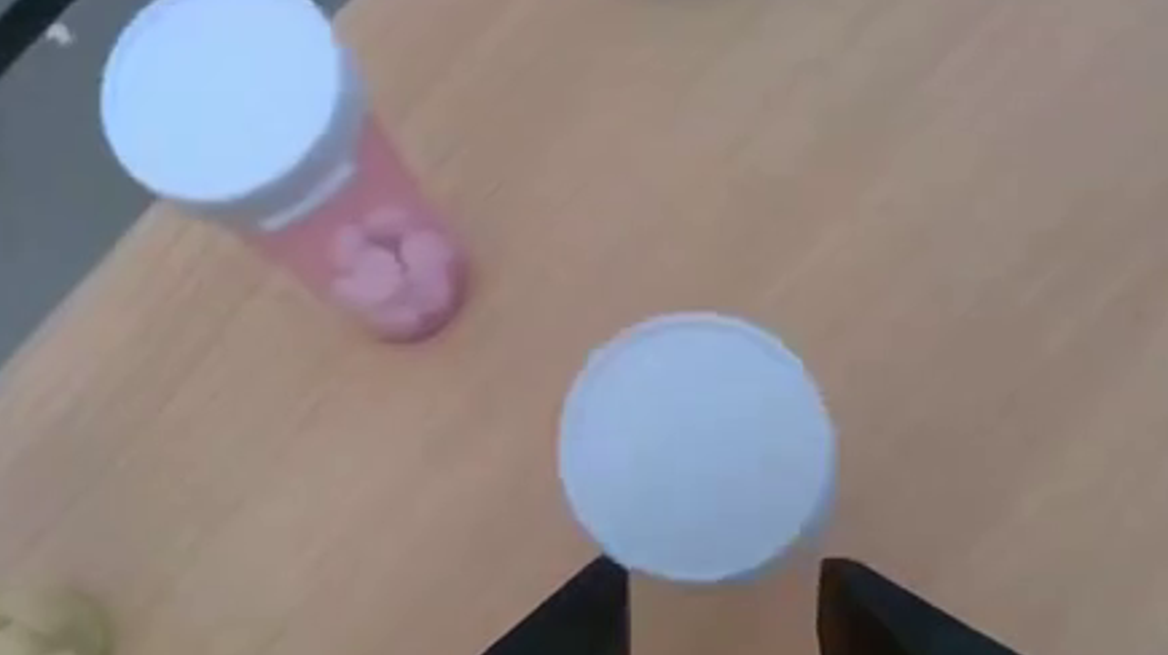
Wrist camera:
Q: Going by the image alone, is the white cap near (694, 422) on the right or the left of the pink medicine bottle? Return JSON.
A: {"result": "right"}
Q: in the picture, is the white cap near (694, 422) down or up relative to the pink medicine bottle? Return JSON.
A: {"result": "down"}
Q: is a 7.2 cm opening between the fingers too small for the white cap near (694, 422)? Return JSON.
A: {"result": false}
